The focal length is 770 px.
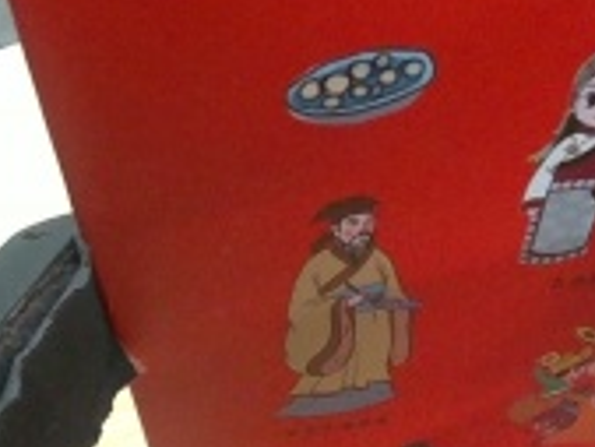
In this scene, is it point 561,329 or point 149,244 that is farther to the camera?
point 561,329

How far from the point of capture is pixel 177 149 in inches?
3.02

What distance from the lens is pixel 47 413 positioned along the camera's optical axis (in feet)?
0.249

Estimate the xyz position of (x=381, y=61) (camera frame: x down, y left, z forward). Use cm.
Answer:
(-1.6, -0.8, 7.4)

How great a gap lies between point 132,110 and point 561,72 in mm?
44

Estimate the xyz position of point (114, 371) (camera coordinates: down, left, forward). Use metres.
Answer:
(0.018, 0.022, 0.092)

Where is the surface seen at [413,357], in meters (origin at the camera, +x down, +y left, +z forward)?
(0.019, -0.016, 0.106)

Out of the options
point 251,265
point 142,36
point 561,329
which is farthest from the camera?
point 561,329

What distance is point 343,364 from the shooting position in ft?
0.341

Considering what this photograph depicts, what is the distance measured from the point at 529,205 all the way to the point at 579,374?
0.147 ft

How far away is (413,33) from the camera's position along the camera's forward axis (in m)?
0.073

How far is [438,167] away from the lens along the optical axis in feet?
0.276

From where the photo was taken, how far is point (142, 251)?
84 mm

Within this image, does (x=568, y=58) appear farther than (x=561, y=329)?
No

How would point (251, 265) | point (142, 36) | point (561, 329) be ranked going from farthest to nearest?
1. point (561, 329)
2. point (251, 265)
3. point (142, 36)

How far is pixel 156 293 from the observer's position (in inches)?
3.50

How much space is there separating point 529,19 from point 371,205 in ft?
0.085

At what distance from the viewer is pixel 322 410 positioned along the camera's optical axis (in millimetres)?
113

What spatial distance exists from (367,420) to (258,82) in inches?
2.58

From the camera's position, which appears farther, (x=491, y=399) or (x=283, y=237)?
(x=491, y=399)

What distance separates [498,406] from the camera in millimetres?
126
